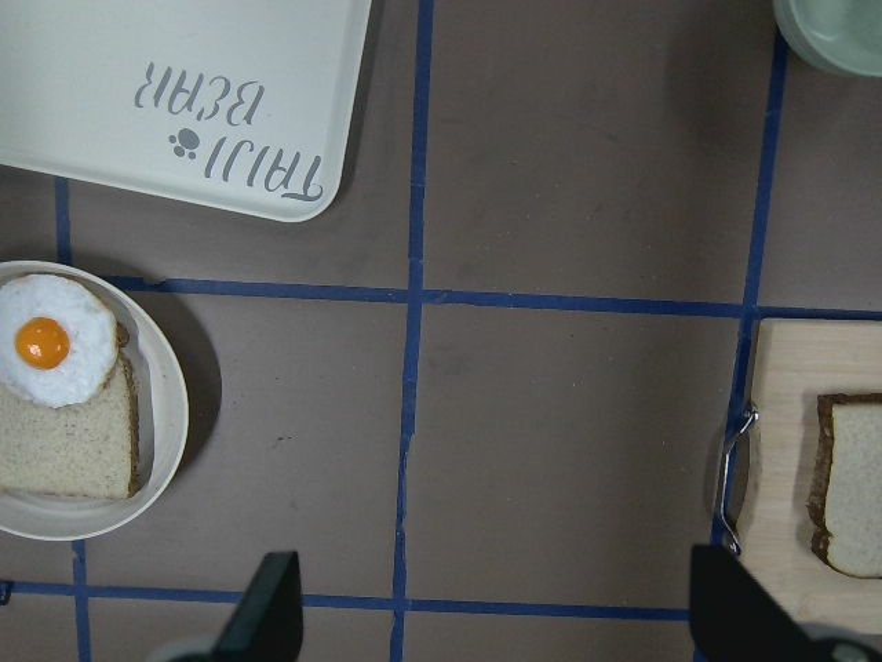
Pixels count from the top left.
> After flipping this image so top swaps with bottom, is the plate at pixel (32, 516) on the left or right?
Left
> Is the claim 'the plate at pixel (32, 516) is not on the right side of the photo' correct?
Yes
